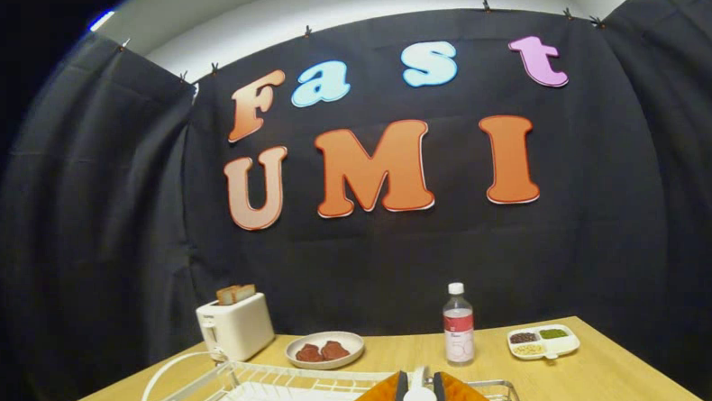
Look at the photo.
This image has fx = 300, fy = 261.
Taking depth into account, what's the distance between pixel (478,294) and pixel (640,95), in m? 0.974
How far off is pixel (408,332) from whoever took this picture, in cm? 75.9
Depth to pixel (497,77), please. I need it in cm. 79.5
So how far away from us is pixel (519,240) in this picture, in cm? 70.8
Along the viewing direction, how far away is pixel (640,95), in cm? 58.4
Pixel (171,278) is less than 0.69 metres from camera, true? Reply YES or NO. NO
